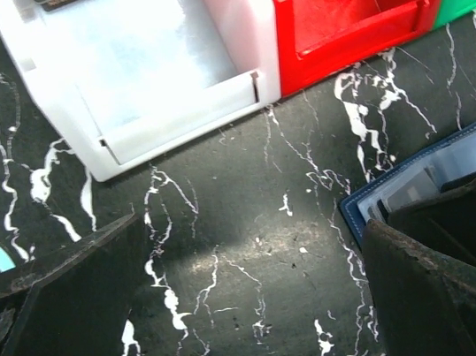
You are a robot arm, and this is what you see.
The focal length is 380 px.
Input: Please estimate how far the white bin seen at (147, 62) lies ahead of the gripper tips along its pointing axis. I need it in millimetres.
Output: 137 millimetres in the pointing direction.
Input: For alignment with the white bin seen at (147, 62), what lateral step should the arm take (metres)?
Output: About 0.069 metres to the left, I think.
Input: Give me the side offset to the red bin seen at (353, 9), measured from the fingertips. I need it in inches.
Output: 2.9 inches to the right or so.
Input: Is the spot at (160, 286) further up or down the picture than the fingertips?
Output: The spot at (160, 286) is further down in the picture.
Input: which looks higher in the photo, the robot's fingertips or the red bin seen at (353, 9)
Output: In the photo, the red bin seen at (353, 9) appears higher than the robot's fingertips.
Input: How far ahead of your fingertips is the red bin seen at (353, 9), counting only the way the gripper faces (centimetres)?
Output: Roughly 19.3 centimetres ahead of the tips.
